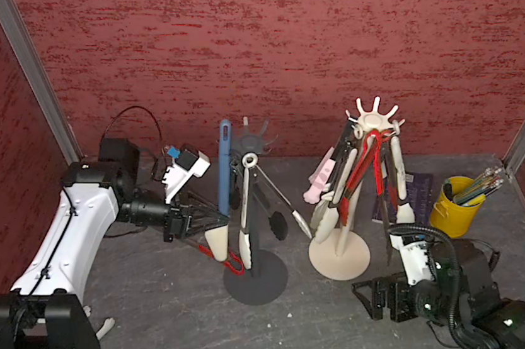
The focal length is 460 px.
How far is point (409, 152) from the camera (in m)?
1.252
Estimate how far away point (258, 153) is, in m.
0.681
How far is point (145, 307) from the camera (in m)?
0.962
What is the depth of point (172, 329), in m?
0.930
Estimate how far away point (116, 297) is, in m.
0.973
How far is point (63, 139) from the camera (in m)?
1.179
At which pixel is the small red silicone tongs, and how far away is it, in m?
(376, 136), 0.704 m
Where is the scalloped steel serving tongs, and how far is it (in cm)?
(326, 212), 82.2 cm
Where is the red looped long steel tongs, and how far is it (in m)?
(381, 138), 0.718 m
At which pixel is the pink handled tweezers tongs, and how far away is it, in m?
(319, 182), 0.800 m
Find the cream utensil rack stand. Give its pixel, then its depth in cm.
(339, 255), 103.8 cm
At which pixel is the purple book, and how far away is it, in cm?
(420, 189), 116.0 cm
